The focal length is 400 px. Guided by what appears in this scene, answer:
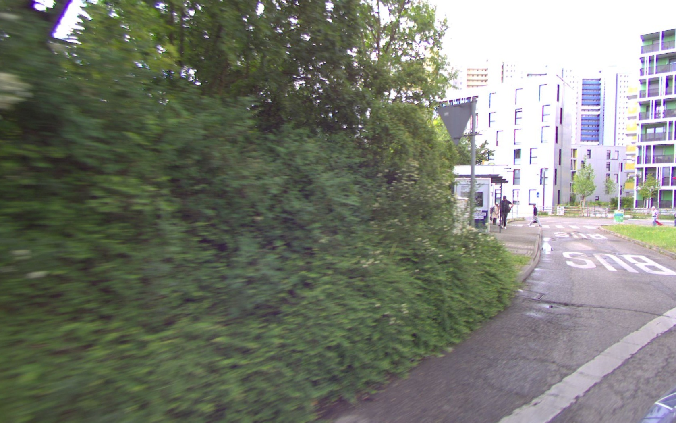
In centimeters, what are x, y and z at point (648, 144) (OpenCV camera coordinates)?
(4025, -830, 5085)

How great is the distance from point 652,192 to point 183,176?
63.2m

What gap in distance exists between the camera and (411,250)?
15.5 ft

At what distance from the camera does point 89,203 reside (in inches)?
107

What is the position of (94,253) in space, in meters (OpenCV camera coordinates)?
(-1.55, 0.26, 2.58)

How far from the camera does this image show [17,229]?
2375 millimetres

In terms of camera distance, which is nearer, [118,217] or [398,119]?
[118,217]

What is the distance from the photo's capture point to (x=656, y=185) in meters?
50.5

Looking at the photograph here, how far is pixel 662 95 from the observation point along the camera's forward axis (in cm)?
5007

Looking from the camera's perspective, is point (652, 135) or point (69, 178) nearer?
point (69, 178)

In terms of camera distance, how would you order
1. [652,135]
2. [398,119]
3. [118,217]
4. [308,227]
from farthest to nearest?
[652,135]
[398,119]
[308,227]
[118,217]

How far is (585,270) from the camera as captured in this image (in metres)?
8.93

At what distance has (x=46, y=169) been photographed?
107 inches

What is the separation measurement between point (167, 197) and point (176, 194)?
0.50 m

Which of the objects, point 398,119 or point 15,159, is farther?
point 398,119

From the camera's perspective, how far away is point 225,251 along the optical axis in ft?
11.2

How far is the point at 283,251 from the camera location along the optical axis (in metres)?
3.96

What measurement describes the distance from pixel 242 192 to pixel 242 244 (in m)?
0.46

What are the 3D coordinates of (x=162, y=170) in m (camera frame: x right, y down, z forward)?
(-1.55, -0.35, 3.56)

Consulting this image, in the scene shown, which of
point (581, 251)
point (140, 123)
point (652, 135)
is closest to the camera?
point (140, 123)

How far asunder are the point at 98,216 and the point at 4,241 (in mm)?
620

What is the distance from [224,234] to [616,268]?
9.58m

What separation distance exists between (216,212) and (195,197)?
250 mm
